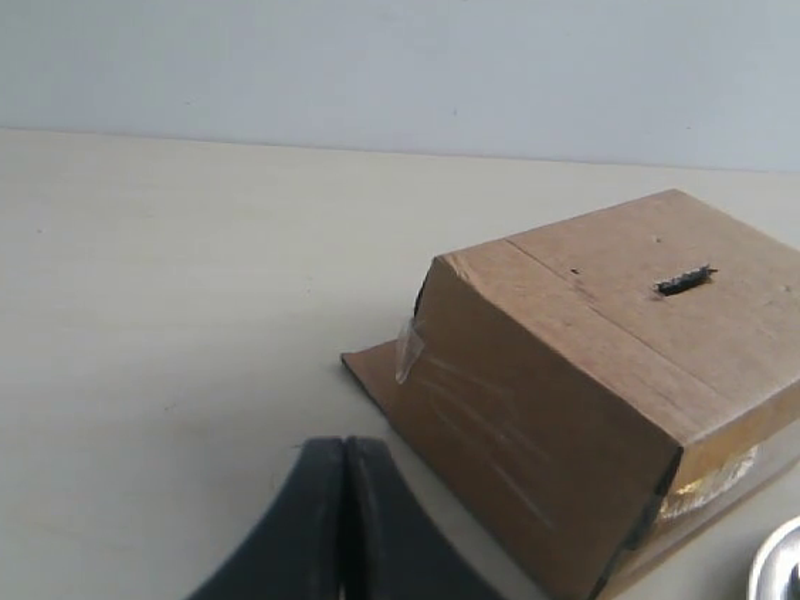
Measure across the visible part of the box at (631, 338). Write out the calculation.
True size: about 21.9 cm
Edge pixels: (457, 497), (752, 229)
Size in pixels = sqrt((752 - 457)^2 + (497 - 229)^2) = 399 px
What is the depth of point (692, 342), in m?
0.29
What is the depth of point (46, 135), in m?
0.65
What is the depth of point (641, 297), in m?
0.32
